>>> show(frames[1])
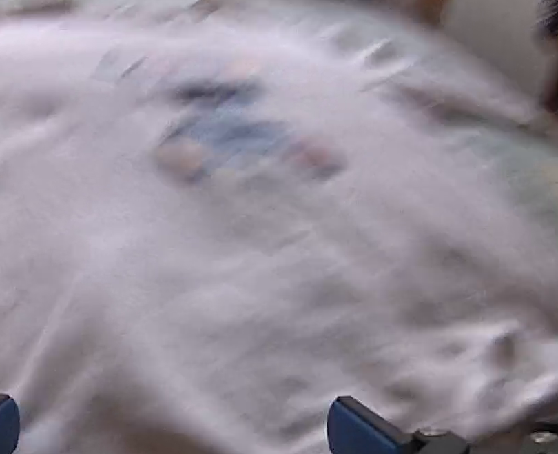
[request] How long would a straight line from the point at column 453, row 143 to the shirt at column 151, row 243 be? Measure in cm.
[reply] Approximately 30.9 centimetres.
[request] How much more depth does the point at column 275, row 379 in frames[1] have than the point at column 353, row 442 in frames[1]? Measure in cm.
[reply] Approximately 6.3 centimetres.
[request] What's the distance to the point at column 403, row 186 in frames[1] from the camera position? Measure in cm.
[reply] Approximately 33.1 centimetres.
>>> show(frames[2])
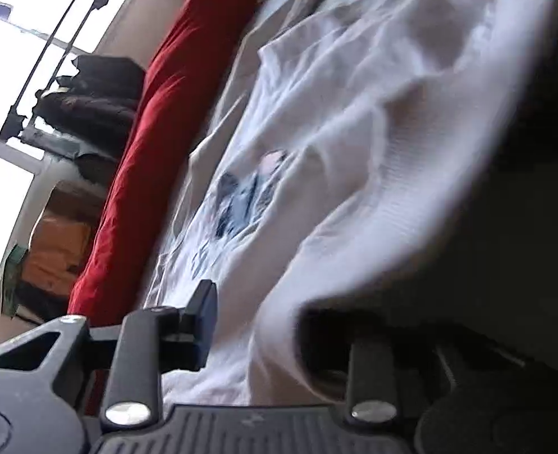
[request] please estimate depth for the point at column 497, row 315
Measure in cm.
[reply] Approximately 11.3 centimetres.
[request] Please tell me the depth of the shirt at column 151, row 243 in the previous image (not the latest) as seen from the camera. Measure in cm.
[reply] Approximately 22.1 centimetres.
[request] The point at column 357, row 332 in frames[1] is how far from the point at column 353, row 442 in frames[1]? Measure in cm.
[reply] Approximately 9.7 centimetres.
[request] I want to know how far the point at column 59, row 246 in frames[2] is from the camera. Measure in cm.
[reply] Approximately 172.7 centimetres.
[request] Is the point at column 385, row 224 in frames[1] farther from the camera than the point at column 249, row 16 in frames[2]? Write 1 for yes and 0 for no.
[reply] 0
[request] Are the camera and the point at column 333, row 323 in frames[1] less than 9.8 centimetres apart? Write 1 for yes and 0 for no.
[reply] 0
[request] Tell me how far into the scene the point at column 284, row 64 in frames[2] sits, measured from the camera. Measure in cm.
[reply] Approximately 38.2 centimetres.
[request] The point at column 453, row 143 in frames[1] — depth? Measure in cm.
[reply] Approximately 43.1 centimetres.
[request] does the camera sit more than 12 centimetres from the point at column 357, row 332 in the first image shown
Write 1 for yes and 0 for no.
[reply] 1
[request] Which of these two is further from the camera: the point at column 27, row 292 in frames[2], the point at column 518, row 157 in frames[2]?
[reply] The point at column 27, row 292 in frames[2].
